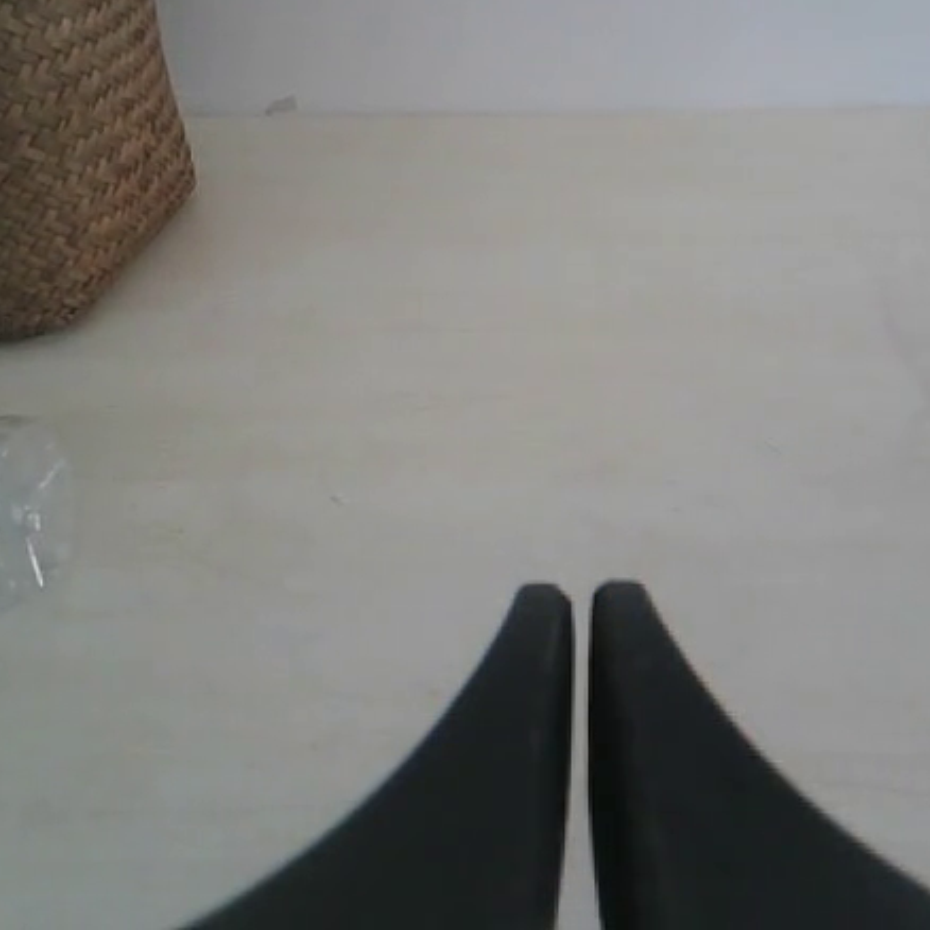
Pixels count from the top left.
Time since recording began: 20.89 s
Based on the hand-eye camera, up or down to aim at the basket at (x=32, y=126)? Camera frame says up.
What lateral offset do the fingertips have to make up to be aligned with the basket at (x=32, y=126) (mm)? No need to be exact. 226 mm left, roughly.
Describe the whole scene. Two dark gripper fingers reach in from the bottom over a pale, mostly empty surface. A brown woven item is partly visible at the upper left, with a clear, shiny object below it at the left edge. A plain light-coloured vertical surface runs along the top.
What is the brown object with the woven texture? It appears to be a woven basket.
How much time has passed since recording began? 20.89 seconds
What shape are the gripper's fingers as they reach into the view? They are long and tapered, narrowing toward blunt tips.
